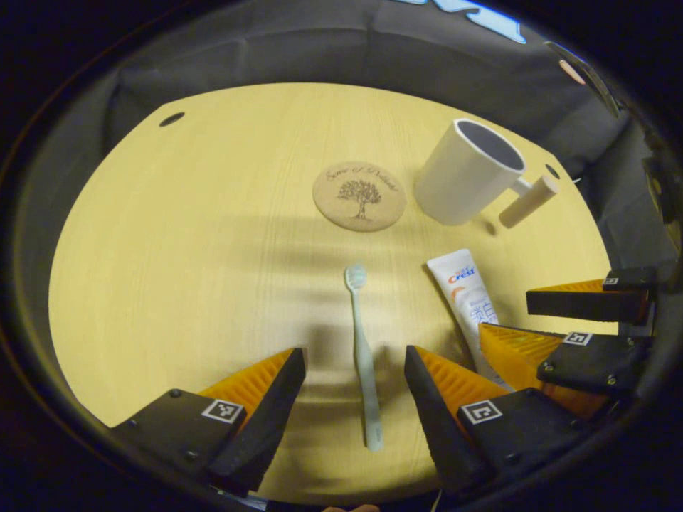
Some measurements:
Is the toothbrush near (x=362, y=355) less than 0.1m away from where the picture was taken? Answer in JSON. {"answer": false}
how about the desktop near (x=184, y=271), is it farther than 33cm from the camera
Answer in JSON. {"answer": false}
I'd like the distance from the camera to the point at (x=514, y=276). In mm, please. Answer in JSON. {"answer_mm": 199}
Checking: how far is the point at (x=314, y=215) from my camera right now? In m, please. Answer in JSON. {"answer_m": 0.196}
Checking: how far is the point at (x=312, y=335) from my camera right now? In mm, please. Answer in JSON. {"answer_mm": 156}
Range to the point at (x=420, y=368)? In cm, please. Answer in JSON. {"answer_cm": 11.1}
